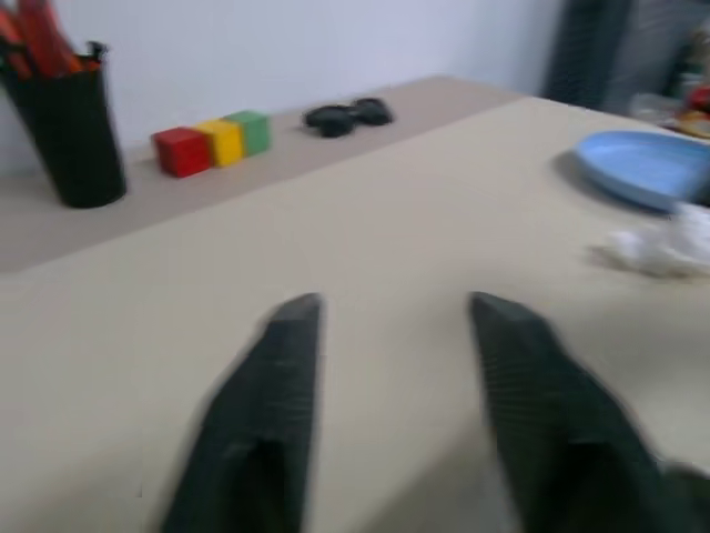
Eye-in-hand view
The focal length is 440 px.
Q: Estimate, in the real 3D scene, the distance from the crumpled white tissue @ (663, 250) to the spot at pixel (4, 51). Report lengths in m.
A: 0.523 metres
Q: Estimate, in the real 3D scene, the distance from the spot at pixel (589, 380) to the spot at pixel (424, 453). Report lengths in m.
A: 0.151 metres
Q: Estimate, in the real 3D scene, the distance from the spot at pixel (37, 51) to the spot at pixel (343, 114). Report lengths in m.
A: 0.345 metres
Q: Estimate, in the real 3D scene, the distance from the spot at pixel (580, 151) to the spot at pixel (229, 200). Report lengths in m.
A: 0.382 metres
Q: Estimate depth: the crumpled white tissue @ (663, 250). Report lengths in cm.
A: 32.4 centimetres
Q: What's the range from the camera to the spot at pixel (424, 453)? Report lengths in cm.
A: 20.6 centimetres
